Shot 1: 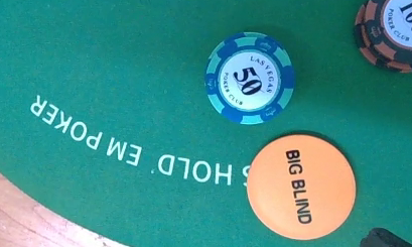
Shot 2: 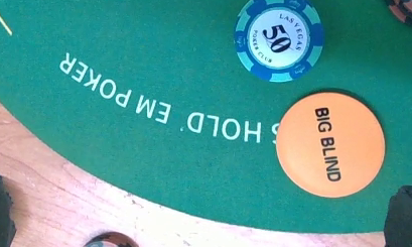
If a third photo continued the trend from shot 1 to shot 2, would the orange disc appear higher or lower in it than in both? higher
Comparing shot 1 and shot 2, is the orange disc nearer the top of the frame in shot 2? yes
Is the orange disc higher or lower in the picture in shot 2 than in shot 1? higher
